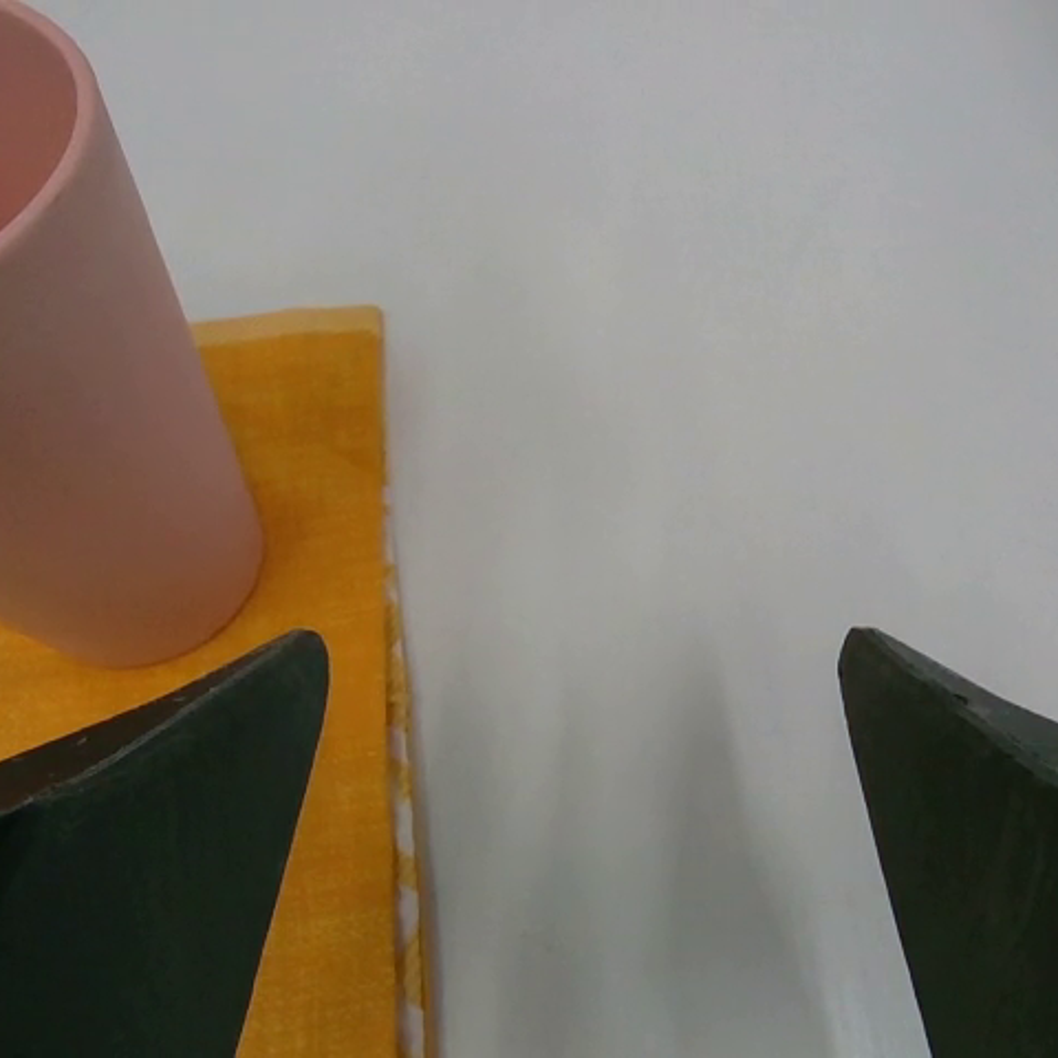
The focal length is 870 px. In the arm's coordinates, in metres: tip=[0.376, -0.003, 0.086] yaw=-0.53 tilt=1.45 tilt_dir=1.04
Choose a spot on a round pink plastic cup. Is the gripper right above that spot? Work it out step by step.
Round pink plastic cup: at (56, 375)
Going straight down, the gripper lands at: (581, 779)
Error right in the image ≈ -0.083 m
Error up in the image ≈ 0.028 m
Image right, in the arm's axes = (cos(yaw), sin(yaw)) = (cos(-0.53), sin(-0.53)) = (0.863, -0.506)
Image up, in the arm's axes = (-sin(yaw), cos(yaw)) = (0.506, 0.863)
Move = error right * image right + error up * image up = -0.083 * (0.863, -0.506) + 0.028 * (0.506, 0.863) = (-0.057, 0.066) m
Goal = tip + move = (0.376, -0.003) + (-0.057, 0.066) = (0.319, 0.063) m
Distance to move = sqrt((-0.057)^2 + 0.066^2) = 0.087 m
Lined up (within 0.02 m)? 0.087 >= 0.02, so no
